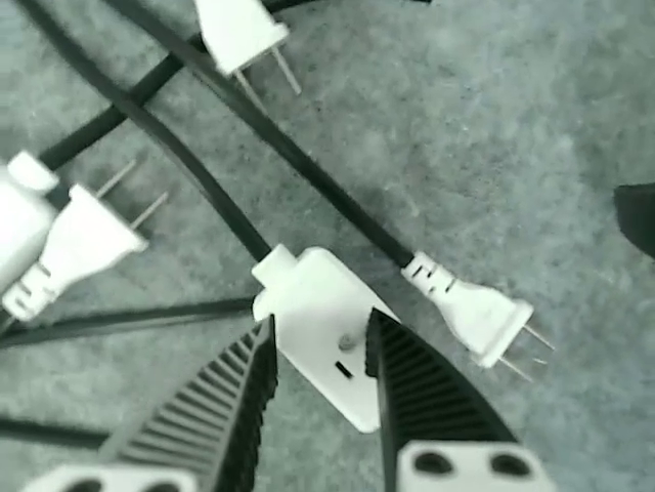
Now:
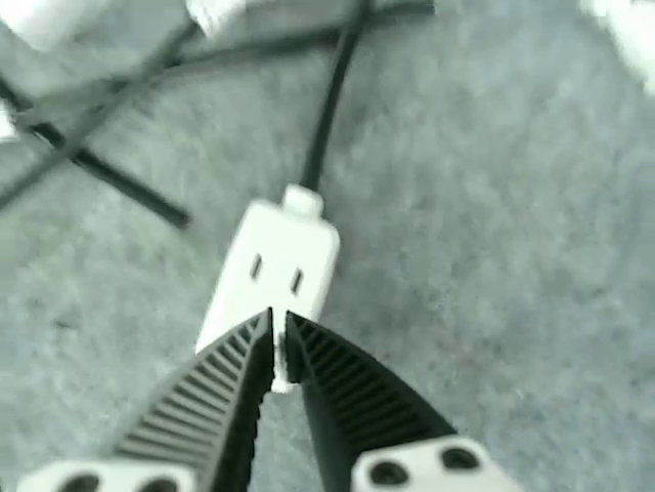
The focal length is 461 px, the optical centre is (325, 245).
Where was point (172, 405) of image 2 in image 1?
on the gripper
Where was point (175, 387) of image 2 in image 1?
on the gripper
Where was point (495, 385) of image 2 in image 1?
out of view
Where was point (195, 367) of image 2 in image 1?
on the gripper
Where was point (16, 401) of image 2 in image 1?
out of view
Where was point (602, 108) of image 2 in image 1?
hidden
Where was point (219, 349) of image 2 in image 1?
on the gripper
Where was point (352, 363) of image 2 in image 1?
on the gripper
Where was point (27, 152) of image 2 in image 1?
out of view
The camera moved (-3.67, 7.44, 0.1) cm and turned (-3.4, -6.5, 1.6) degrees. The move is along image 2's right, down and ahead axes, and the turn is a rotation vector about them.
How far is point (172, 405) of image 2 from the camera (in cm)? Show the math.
In image 1: it moves with the camera, so can't triangulate
Depth ≈ 8.9 cm
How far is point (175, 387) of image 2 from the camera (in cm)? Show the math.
In image 1: it moves with the camera, so can't triangulate
Depth ≈ 9.3 cm
